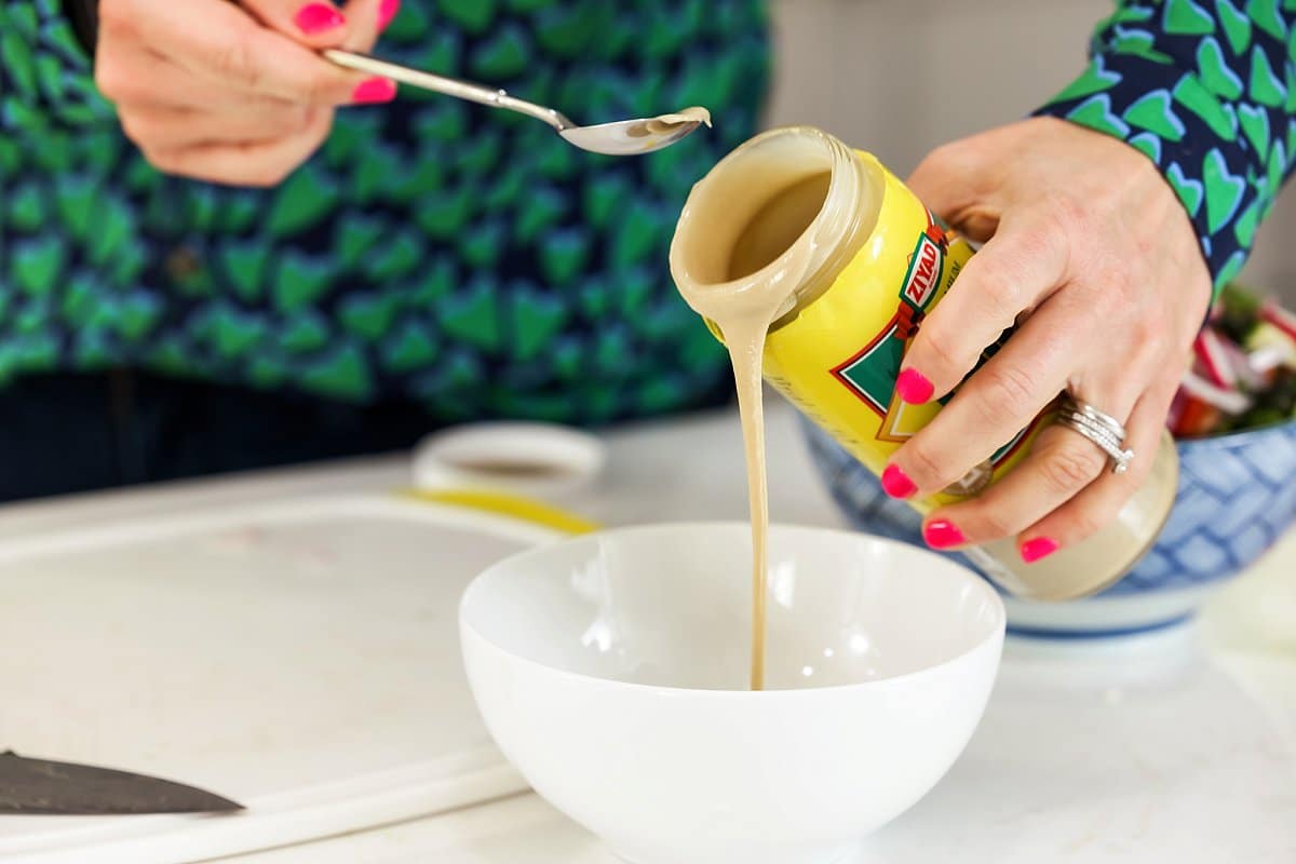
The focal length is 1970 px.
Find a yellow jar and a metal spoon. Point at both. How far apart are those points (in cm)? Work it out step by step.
Yellow jar: pixel (877, 325), depth ~ 50.6 cm
Metal spoon: pixel (559, 123), depth ~ 57.2 cm
Difference in the image plane ~ 10.5 cm
Depth difference = 57.2 - 50.6 = 6.6 cm
Straight-line distance = sqrt(difference in the image plane**2 + depth difference**2) = sqrt(10.5**2 + 6.6**2) = 12.4 cm
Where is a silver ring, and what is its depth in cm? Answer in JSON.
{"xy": [1096, 430], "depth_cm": 53.7}
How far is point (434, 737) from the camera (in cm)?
57.7
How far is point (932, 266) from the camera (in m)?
0.514
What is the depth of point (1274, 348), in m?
0.673
